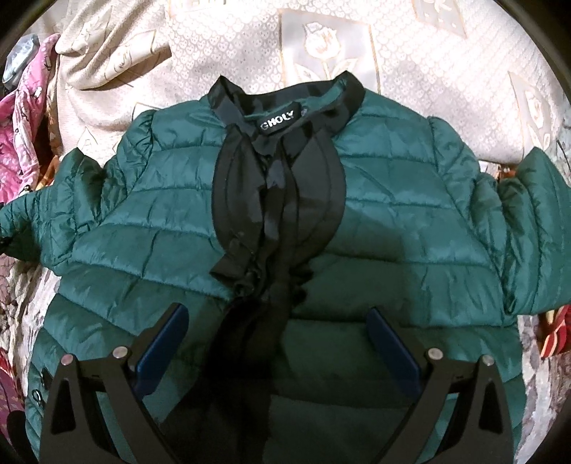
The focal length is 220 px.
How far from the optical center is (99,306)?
0.13m

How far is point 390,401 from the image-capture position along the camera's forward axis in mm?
81

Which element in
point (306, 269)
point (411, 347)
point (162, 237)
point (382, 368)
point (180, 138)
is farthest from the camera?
point (180, 138)

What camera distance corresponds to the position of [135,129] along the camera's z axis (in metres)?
0.21

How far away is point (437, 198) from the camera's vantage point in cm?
15.2

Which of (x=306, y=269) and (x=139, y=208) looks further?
(x=139, y=208)

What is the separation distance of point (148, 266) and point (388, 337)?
17.5cm

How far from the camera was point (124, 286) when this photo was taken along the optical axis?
0.479ft

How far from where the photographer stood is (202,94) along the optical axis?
0.729 ft

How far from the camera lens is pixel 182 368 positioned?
0.11 metres

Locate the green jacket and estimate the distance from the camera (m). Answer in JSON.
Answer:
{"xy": [286, 228], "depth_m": 0.164}

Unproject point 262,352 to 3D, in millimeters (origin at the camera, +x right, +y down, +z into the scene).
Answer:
(-8, 58, 106)

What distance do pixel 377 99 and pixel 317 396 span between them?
10.47 inches

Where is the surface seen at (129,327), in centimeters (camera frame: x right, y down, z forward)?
(-10.4, 5.9, 12.2)

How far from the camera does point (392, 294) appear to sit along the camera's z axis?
12.5 centimetres

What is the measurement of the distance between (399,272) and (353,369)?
2.93 inches

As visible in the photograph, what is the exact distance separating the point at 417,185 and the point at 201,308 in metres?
0.20

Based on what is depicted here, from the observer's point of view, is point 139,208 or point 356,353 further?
point 139,208
